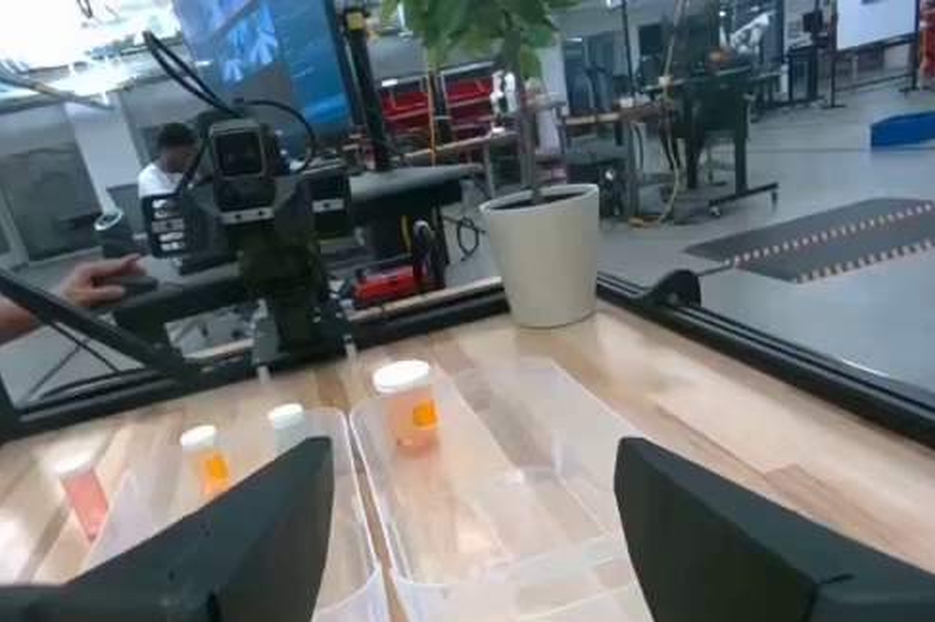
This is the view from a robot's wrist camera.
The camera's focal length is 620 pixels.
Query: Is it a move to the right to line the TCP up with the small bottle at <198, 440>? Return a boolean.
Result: false
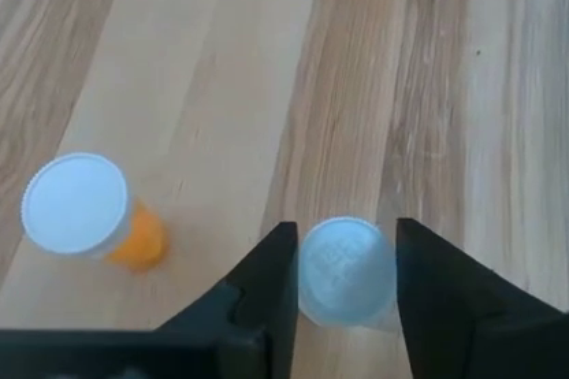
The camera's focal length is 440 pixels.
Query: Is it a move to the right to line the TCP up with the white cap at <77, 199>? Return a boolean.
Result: false
